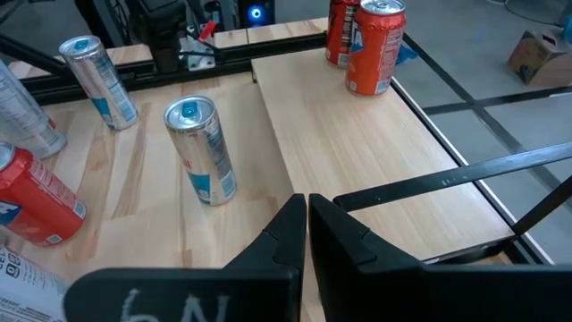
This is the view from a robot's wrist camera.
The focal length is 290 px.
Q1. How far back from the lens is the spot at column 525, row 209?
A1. 1270 mm

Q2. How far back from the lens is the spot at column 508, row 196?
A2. 1318 mm

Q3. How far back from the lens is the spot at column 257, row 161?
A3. 417 mm

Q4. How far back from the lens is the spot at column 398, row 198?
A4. 158 mm

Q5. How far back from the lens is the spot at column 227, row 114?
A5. 488 mm

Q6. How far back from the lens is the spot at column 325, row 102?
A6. 428 mm

